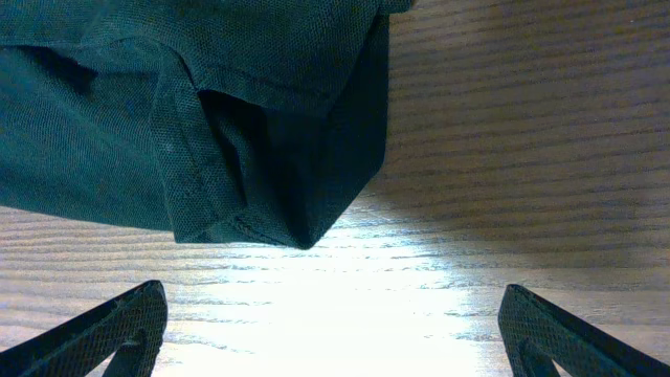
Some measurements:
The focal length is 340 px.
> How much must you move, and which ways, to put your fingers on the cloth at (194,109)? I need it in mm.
46 mm left, 48 mm up and 40 mm forward to get there.
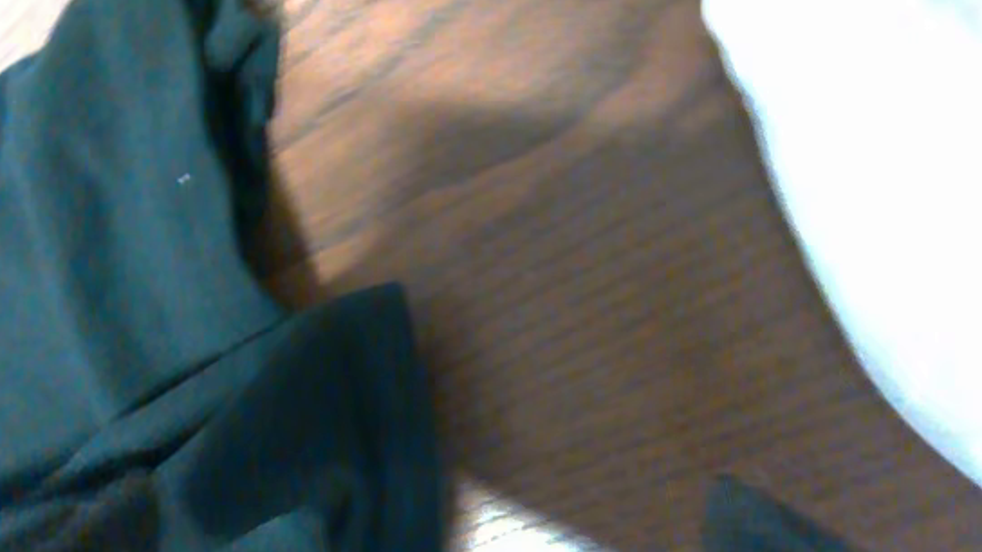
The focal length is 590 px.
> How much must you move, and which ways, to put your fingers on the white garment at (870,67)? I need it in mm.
69 mm right, 68 mm up and 27 mm forward to get there.
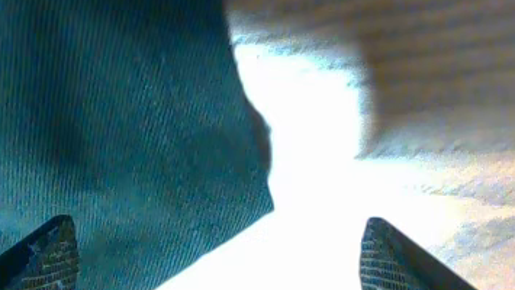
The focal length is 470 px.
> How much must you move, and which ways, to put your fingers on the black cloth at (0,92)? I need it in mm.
50 mm left, 25 mm up and 25 mm forward to get there.
